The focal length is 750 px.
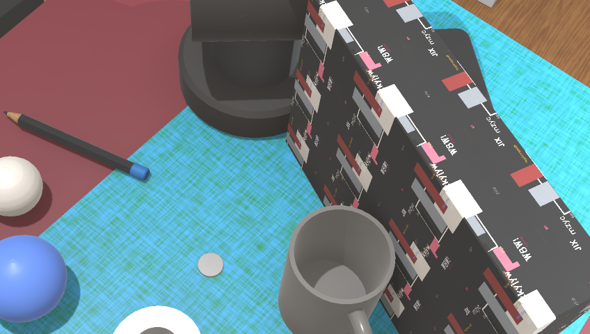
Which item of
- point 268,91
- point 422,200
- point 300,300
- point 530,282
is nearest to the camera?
point 530,282

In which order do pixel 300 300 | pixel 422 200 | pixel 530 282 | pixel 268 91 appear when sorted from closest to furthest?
pixel 530 282
pixel 422 200
pixel 300 300
pixel 268 91

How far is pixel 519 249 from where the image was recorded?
1.243 feet

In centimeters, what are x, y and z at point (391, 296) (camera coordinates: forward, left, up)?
(51.5, -6.6, -8.8)

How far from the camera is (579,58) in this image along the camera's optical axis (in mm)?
1662

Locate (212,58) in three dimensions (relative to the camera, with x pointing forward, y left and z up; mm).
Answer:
(583, 64, 84)

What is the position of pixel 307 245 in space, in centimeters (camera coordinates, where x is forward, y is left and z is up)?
(51.5, -0.9, -5.4)

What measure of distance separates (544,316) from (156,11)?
43.5cm

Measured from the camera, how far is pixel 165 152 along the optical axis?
0.585m

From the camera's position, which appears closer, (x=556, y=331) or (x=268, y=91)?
(x=556, y=331)

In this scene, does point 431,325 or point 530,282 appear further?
point 431,325

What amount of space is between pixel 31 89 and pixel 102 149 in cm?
9.0

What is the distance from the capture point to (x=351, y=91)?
0.452m

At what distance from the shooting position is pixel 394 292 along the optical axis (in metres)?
0.507

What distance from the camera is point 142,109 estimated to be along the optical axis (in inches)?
23.83

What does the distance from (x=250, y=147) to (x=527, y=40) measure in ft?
4.072

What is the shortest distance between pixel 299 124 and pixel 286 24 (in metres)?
0.083

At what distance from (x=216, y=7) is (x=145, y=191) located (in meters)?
0.158

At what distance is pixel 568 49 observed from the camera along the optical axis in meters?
1.672

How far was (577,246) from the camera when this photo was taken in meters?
0.383

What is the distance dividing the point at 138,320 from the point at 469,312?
216 mm

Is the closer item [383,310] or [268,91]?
[383,310]

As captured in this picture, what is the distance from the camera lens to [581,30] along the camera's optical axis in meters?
1.706
